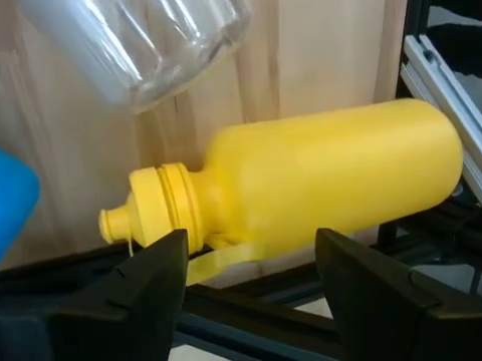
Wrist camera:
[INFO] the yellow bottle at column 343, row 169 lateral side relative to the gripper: right
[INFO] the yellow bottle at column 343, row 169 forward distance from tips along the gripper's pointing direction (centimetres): 6
